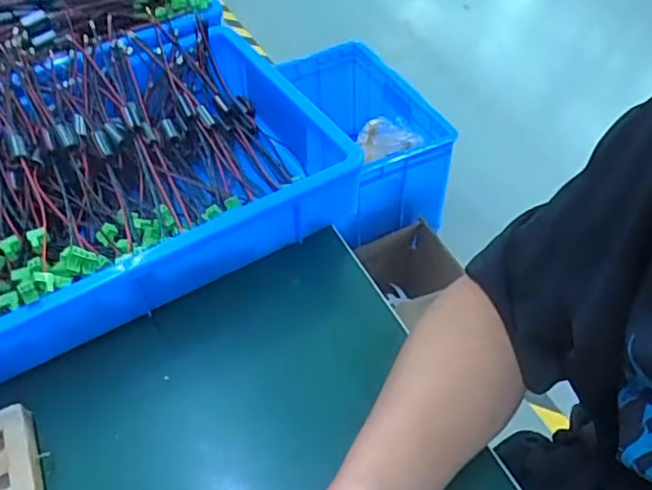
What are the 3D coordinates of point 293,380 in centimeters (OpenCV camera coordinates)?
(-2.6, 10.7, 46.8)

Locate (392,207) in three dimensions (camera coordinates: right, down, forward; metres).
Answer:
(0.118, -0.067, 1.107)

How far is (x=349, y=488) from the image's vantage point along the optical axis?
0.309m

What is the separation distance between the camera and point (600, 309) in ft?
1.067

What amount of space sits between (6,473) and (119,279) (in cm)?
15.8

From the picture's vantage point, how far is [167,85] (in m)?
0.660

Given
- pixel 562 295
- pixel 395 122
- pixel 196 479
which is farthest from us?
pixel 395 122

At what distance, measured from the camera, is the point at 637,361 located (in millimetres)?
309

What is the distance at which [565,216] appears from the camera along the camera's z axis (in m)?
0.353

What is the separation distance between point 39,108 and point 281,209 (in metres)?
0.304

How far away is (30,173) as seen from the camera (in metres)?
0.545

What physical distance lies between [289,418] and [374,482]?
14.5 centimetres

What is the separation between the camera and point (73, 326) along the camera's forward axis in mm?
462

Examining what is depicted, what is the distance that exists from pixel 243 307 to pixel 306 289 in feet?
0.190

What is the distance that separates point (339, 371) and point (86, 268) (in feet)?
0.729

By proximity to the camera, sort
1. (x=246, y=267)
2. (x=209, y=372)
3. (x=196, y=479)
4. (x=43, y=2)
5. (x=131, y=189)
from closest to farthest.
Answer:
1. (x=196, y=479)
2. (x=209, y=372)
3. (x=246, y=267)
4. (x=131, y=189)
5. (x=43, y=2)

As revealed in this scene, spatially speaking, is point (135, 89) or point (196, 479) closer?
point (196, 479)

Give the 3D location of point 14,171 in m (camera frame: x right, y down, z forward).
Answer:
(-0.291, -0.069, 0.543)

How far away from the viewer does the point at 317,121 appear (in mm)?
559

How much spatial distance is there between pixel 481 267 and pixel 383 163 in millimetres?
618

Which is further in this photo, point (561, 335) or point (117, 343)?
point (117, 343)

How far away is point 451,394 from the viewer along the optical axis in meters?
0.370

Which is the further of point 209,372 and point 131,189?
point 131,189
